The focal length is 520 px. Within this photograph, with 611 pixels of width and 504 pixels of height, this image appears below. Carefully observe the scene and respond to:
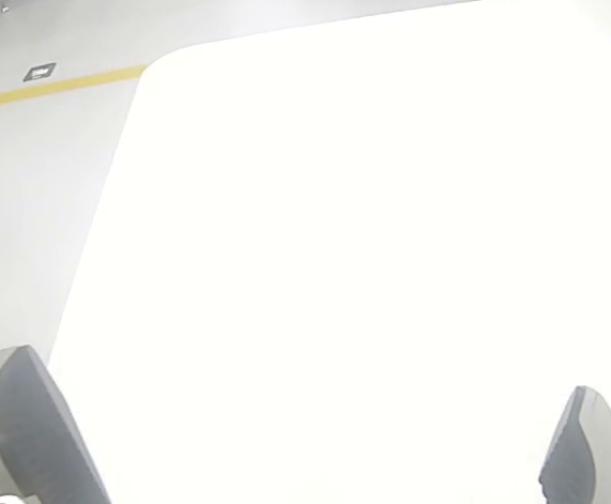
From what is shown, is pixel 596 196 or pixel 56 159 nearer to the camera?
pixel 596 196

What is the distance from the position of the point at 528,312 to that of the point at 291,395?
0.127 m

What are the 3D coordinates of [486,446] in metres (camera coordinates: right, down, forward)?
(0.078, 0.082, 0.206)

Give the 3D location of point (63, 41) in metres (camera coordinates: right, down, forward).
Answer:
(-1.104, -0.949, 2.560)

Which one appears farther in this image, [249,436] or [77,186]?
[77,186]

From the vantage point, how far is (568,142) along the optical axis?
353 mm

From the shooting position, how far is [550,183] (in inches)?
12.82

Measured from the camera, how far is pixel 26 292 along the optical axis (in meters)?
1.417

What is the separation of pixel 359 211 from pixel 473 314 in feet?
0.346

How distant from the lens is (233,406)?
24.1 centimetres

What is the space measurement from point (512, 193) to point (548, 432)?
0.164 meters

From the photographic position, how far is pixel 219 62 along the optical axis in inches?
19.94

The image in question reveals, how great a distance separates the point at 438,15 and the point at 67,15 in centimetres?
276.1

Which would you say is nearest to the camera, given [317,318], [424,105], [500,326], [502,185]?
[500,326]

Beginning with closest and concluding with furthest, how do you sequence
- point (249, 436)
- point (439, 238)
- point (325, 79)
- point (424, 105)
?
1. point (249, 436)
2. point (439, 238)
3. point (424, 105)
4. point (325, 79)

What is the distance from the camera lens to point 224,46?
0.529 m

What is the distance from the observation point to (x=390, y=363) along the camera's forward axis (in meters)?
0.246

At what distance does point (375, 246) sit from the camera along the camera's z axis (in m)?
0.307

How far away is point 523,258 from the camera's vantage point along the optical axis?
28.4 cm

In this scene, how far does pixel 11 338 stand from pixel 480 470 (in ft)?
4.554

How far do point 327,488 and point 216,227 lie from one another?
0.628ft

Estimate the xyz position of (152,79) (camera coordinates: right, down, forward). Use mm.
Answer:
(-138, -152, 503)

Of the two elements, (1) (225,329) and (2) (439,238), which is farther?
(2) (439,238)
